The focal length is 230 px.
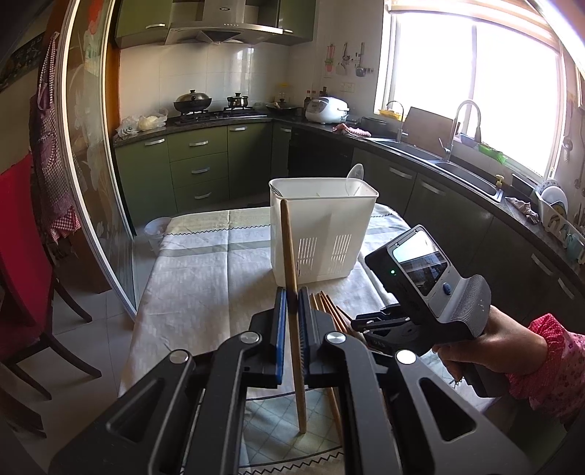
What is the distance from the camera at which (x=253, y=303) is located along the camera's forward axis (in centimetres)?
32.3

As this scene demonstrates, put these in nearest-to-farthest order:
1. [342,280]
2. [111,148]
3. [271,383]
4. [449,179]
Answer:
[271,383]
[342,280]
[449,179]
[111,148]

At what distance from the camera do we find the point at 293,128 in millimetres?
1505

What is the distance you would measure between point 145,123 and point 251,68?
1.19 metres

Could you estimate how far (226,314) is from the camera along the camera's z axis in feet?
0.99

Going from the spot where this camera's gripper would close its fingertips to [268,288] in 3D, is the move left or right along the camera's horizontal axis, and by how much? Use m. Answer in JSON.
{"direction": "left", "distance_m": 0.035}

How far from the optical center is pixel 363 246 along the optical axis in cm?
45.4

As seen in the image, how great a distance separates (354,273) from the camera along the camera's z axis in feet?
1.27

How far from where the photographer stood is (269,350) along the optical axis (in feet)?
0.25

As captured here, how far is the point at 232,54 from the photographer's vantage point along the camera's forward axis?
1569 millimetres

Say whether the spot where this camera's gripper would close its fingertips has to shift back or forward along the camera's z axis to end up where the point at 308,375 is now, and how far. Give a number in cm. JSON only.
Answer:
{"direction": "back", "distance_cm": 6.5}

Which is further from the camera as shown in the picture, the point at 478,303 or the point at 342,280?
the point at 342,280

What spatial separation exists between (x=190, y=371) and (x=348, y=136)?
4.236ft

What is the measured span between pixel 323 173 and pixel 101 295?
5.488 feet

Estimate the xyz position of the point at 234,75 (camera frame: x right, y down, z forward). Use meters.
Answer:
(-0.547, -1.587, 1.712)

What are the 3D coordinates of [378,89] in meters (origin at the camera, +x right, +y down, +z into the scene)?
(0.687, -1.171, 1.377)

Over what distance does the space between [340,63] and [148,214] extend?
6.816 feet

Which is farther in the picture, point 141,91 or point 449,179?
point 141,91

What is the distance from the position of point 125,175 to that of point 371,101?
193.9 centimetres

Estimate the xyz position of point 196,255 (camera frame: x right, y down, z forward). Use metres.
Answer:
(-0.175, 0.031, 0.396)

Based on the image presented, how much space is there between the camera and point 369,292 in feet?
1.16

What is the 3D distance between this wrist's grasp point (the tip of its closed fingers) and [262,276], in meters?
0.24

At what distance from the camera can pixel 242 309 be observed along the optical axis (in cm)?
31.3

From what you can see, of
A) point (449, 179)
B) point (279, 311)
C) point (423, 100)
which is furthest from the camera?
point (423, 100)

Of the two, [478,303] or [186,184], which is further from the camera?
[186,184]

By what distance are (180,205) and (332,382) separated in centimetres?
186.1

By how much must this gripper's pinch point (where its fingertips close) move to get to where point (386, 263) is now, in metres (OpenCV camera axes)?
(0.082, -0.014, 0.049)
